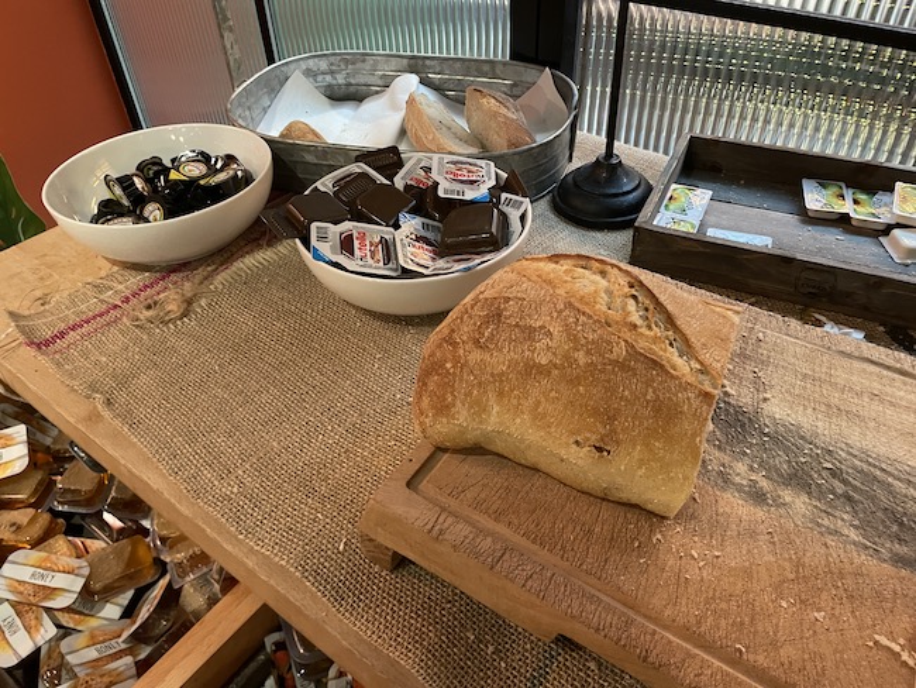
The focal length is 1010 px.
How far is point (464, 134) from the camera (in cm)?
103.0
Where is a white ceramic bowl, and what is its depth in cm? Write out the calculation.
Location: (417, 286)
Edge pixels: (330, 289), (522, 253)
Apparent span = sqrt((522 - 330)^2 + (289 - 253)^2) = 195 px
Real span: about 16.2 cm
Depth = focal length * real span / apparent span = 1010 * 16.2 / 195 = 83.9 cm
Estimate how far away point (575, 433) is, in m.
0.647
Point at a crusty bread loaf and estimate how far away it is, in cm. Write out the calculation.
Location: (579, 377)
Edge pixels: (422, 357), (718, 391)
Apparent span = sqrt((718 - 422)^2 + (391 - 357)^2) = 298 px
Real span: about 19.5 cm
Depth = focal length * real span / apparent span = 1010 * 19.5 / 298 = 66.1 cm
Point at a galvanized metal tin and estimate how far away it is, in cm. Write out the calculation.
Location: (375, 81)
Edge pixels: (229, 103), (575, 114)
Apparent span = sqrt((575 - 229)^2 + (114 - 103)^2) = 346 px
Real span: about 37.2 cm
Depth = focal length * real span / apparent span = 1010 * 37.2 / 346 = 108.6 cm
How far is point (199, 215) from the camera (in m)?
0.904
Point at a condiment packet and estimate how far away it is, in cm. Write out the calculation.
Location: (427, 248)
Edge pixels: (395, 233), (475, 267)
Apparent span = sqrt((475 - 395)^2 + (267 - 233)^2) = 87 px
Real span: about 7.3 cm
Depth = focal length * real span / apparent span = 1010 * 7.3 / 87 = 84.7 cm
